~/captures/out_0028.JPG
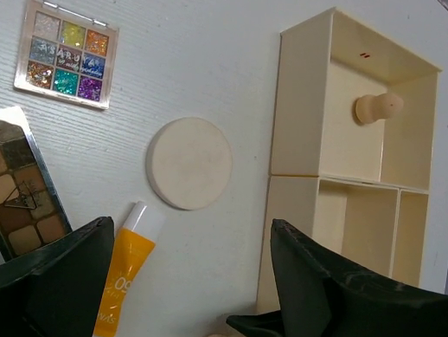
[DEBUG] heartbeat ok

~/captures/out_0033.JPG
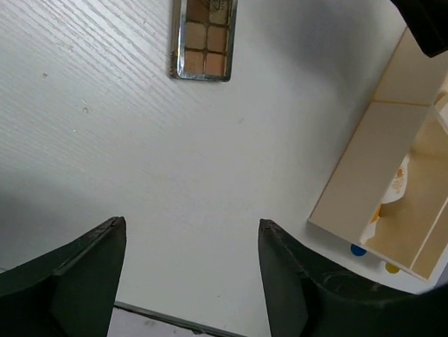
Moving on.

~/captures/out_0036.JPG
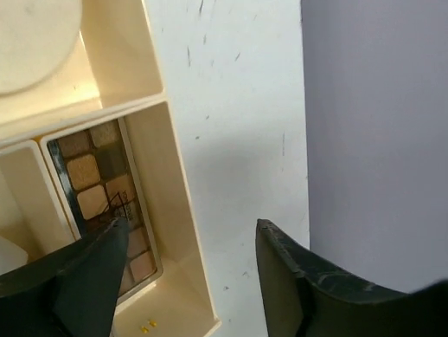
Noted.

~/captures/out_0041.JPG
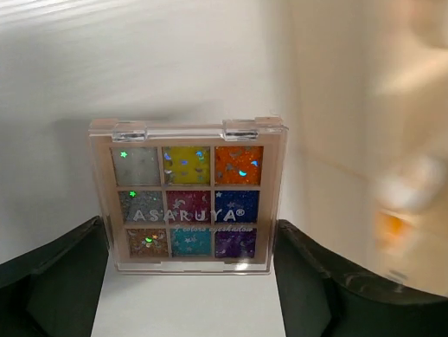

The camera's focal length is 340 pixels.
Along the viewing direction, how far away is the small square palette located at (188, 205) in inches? 5.2 in
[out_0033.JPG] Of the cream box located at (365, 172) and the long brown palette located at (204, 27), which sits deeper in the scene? The cream box
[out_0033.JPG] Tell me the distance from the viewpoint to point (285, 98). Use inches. 13.8 in
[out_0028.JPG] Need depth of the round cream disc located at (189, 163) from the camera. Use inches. 12.7 in
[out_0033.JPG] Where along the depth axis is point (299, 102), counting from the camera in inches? 14.3 in
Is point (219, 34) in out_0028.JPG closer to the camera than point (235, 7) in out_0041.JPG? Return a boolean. False
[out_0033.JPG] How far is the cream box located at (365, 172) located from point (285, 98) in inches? 5.1 in
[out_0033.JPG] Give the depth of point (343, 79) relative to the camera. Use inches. 15.5 in
